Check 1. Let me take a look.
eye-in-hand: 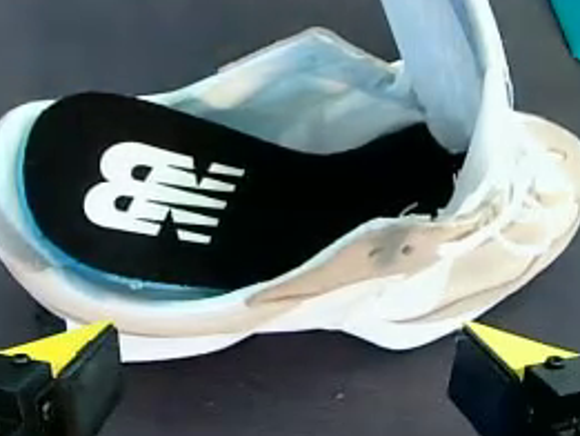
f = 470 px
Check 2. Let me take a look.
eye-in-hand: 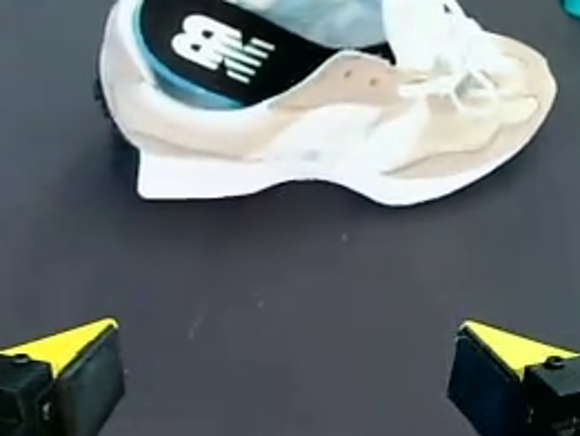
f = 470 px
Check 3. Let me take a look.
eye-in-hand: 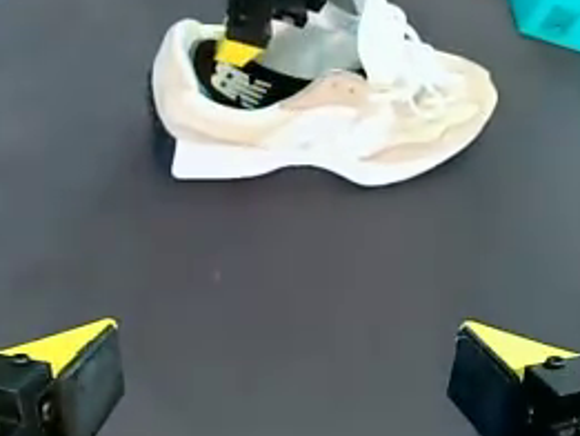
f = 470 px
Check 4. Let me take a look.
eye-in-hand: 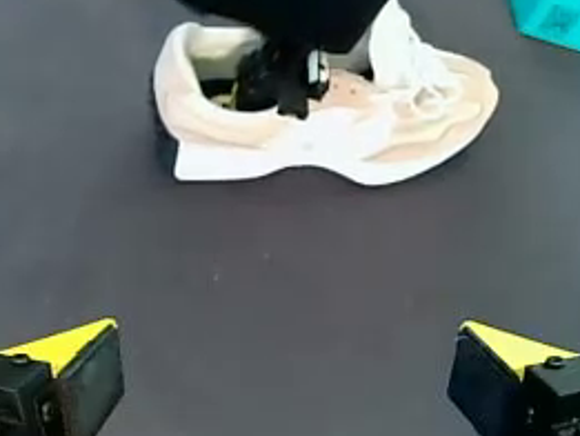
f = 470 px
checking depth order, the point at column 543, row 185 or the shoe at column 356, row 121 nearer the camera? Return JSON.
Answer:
{"estimate": "shoe at column 356, row 121"}
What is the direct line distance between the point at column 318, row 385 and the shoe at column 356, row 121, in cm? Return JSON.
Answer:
{"estimate_cm": 19.3}
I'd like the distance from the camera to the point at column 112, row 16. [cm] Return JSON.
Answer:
{"estimate_cm": 42.3}
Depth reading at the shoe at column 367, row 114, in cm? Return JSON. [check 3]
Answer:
{"estimate_cm": 32.1}
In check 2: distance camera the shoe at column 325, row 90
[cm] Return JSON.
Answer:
{"estimate_cm": 19.7}
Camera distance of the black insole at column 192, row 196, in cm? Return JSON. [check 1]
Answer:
{"estimate_cm": 14.7}
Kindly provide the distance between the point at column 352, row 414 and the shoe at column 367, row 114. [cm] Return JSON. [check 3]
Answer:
{"estimate_cm": 21.8}
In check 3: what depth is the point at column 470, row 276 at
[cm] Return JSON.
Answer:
{"estimate_cm": 36.4}
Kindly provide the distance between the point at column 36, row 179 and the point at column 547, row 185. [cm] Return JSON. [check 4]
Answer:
{"estimate_cm": 46.6}
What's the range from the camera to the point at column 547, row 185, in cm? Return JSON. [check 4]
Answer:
{"estimate_cm": 40.2}
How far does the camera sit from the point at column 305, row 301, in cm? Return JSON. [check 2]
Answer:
{"estimate_cm": 27.0}
